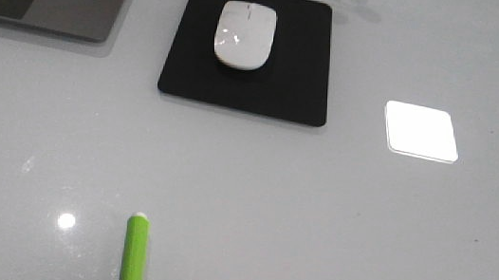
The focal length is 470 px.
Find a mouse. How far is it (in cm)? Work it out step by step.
Position in the image: (244, 34)
Opposite edges: (216, 28), (272, 42)
Apparent size = √((272 − 216)² + (42 − 28)²) = 58 px
Real size ≈ 5.8 cm
Distance = focal length × real size ÷ apparent size = 470 × 5.8 ÷ 58 = 47.0 cm
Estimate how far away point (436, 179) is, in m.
0.422
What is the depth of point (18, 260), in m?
0.331
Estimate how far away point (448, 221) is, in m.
0.397
